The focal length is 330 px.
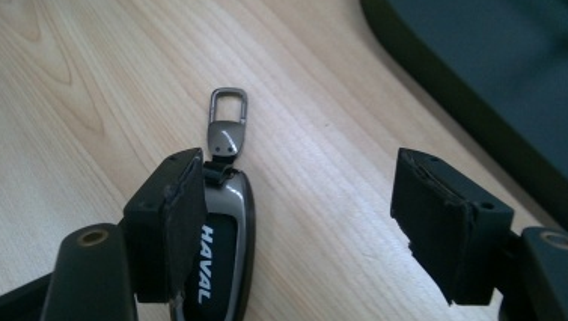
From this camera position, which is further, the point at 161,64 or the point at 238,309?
the point at 161,64

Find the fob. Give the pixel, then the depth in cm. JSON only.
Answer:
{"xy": [217, 252], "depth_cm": 15.8}

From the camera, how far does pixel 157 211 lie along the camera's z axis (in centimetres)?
6.5

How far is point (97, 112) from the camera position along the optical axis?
19.0 cm

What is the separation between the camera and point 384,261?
0.585 feet

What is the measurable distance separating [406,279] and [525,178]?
0.282ft

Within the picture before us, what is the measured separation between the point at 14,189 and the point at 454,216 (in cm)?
21.7

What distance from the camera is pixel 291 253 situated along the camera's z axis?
6.98 inches

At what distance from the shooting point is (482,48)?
209 mm

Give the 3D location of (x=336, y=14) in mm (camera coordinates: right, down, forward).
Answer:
(34, -95, 210)

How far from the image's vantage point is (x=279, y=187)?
18.5 centimetres

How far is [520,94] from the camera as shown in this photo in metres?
0.20

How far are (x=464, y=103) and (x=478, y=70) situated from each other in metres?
0.04

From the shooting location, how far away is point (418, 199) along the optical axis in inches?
3.49

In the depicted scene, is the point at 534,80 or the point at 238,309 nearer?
the point at 238,309

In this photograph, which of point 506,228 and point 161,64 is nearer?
point 506,228

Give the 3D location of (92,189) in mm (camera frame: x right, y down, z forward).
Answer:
(-108, 16, 180)

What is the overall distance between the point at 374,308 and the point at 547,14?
8.49 inches
